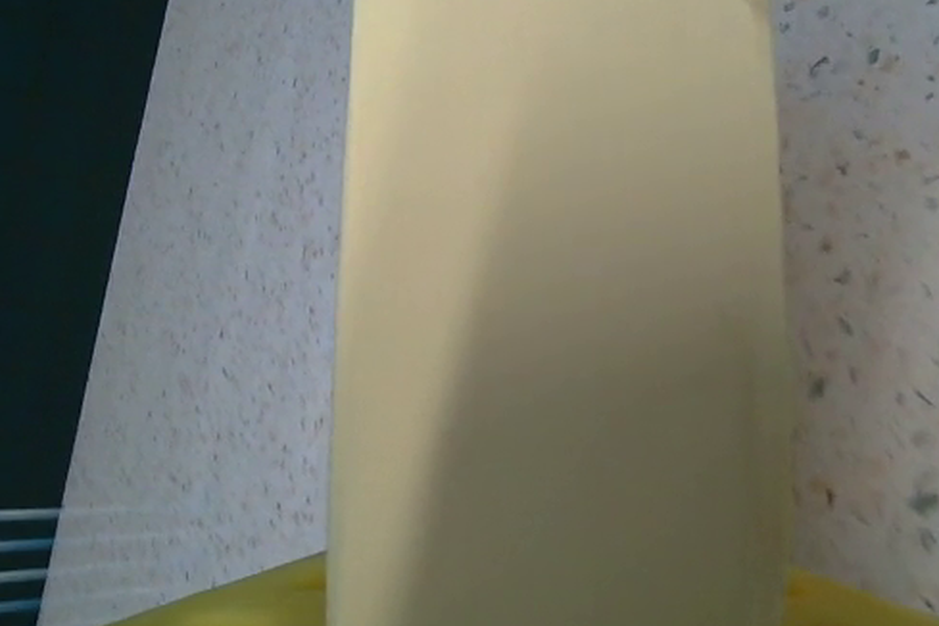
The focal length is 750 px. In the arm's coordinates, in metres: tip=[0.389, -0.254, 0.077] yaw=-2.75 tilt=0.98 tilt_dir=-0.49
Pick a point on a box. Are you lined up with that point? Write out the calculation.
Box: pixel (553, 294)
Where the gripper would land if it went straight down: (786, 552)
Offset right in the picture ≈ 0.027 m (measured in the arm's xy plane; from this camera angle, the point appears left of the landing spot)
Offset up in the picture ≈ 0.029 m
Picture right, in the arm's axes = (cos(yaw), sin(yaw)) = (cos(-2.75), sin(-2.75)) = (-0.924, -0.382)
Picture up, in the arm's axes = (-sin(yaw), cos(yaw)) = (0.382, -0.924)
Move = offset right * picture right + offset up * picture up = 0.027 * (-0.924, -0.382) + 0.029 * (0.382, -0.924) = (-0.014, -0.037) m
New position = tip + move = (0.389, -0.254) + (-0.014, -0.037) = (0.375, -0.291) m
Length of the move = sqrt((-0.014)^2 + (-0.037)^2) = 0.040 m
Lined up (within 0.02 m)? 0.040 >= 0.02, so no
